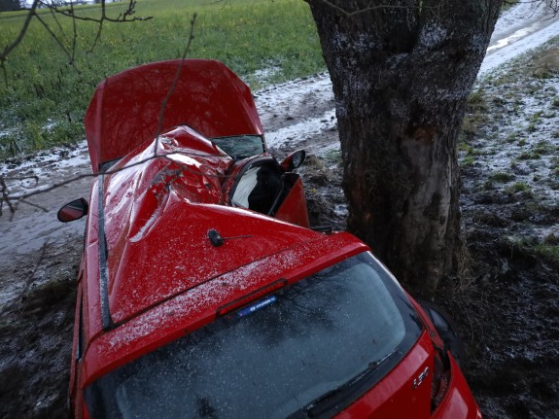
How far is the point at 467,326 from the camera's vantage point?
3572mm

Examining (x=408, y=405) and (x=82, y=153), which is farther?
(x=82, y=153)

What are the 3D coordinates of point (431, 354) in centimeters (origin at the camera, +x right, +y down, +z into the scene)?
(69, 66, 203)

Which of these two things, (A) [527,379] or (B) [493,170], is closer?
(A) [527,379]

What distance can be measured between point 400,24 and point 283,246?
1827 mm

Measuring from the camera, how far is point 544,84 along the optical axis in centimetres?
937

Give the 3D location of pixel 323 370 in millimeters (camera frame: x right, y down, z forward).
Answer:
(185, 683, 1870)

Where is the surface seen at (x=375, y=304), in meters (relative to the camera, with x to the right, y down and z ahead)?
(0.46, 0.46, 2.12)

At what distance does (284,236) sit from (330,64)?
63.9 inches

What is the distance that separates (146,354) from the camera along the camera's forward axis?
1.74 metres

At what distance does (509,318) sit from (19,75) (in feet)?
48.6

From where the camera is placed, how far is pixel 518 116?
25.8ft

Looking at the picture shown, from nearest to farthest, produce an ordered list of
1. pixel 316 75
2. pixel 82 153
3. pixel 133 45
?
pixel 82 153 < pixel 316 75 < pixel 133 45

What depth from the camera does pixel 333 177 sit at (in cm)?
647

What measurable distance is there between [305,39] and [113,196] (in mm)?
15092

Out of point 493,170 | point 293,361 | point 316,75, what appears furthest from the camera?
point 316,75

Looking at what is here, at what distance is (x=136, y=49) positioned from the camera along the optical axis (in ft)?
53.0

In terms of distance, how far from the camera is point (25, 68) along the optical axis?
560 inches

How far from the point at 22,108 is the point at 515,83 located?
38.3 ft

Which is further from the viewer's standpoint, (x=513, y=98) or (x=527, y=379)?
(x=513, y=98)

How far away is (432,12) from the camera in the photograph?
2.89 m

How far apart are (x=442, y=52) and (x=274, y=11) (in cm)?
2219

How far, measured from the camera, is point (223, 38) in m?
17.4
